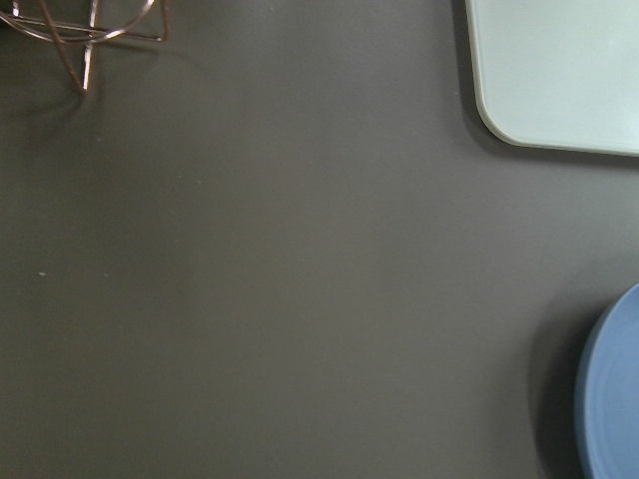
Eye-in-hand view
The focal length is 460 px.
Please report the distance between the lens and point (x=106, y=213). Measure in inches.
About 10.7 in from the camera.

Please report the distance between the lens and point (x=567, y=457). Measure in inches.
About 12.8 in from the camera.

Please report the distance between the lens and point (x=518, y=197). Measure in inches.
About 13.9 in from the camera.

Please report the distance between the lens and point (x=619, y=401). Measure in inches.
About 13.5 in from the camera.

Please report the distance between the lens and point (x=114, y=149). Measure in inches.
About 11.0 in from the camera.

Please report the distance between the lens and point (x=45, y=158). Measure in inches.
About 10.5 in from the camera.

